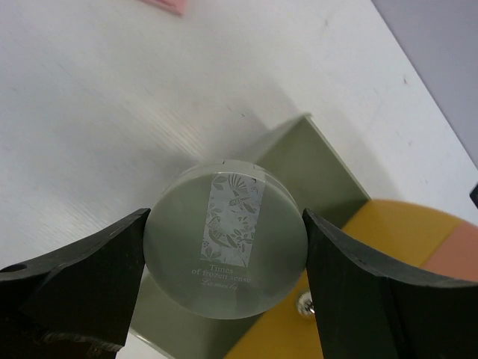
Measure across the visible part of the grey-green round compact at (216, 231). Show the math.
True span ≈ 7.3 cm
Edges: (170, 185), (282, 297)
Apparent span = √((282 - 170)² + (297 - 185)²) = 158 px
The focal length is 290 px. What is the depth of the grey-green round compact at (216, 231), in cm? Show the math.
Depth = focal length × true span / apparent span = 290 × 7.3 / 158 = 13.4 cm
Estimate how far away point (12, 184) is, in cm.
26.0
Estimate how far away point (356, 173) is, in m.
0.369
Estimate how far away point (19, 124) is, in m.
0.256
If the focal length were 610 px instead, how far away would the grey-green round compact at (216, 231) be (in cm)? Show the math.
Depth = focal length × true span / apparent span = 610 × 7.3 / 158 = 28.2 cm
